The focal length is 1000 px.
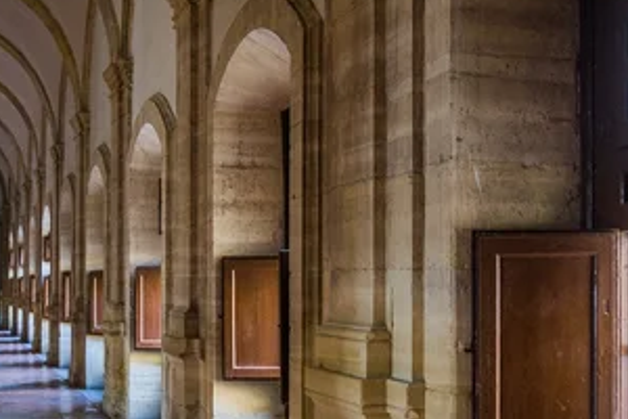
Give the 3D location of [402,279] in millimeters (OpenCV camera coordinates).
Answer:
(438, 345, 4896)

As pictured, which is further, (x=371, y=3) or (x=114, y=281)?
(x=114, y=281)

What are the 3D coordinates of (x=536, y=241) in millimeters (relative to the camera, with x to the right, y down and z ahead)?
(968, 140, 4300)

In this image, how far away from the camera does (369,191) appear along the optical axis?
204 inches

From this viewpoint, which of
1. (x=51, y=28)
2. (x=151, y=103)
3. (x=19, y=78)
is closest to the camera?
(x=151, y=103)

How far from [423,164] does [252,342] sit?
3.59m

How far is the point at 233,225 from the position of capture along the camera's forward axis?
8.31m

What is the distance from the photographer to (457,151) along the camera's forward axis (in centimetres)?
444

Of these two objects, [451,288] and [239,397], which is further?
[239,397]

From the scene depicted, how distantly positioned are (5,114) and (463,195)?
25951 millimetres

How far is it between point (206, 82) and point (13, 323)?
2880cm

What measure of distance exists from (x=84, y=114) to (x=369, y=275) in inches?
442

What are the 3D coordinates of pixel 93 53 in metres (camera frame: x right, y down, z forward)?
(-3.25, -2.28, 15.26)

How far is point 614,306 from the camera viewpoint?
4241 millimetres

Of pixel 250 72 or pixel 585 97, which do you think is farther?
pixel 250 72

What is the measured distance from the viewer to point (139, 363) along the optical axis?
1203 centimetres

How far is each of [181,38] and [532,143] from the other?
514 centimetres

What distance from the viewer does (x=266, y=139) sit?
8.35m

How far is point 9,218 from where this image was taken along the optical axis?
128 feet

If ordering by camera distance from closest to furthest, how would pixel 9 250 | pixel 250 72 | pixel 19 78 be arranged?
pixel 250 72, pixel 19 78, pixel 9 250

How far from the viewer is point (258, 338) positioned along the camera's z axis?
8.04m

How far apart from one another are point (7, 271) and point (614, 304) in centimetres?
3931

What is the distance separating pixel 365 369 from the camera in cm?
507
